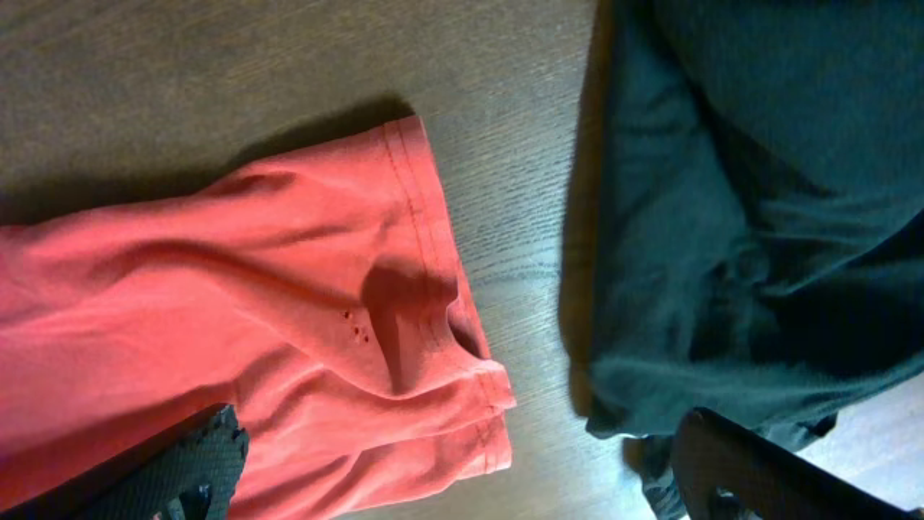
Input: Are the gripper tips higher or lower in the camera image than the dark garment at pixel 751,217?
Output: lower
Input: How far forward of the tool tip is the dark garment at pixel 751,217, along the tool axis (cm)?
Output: about 12.6 centimeters
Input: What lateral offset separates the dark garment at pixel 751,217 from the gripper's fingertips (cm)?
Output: 13.0 centimeters to the right
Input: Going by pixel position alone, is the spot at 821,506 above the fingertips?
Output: no
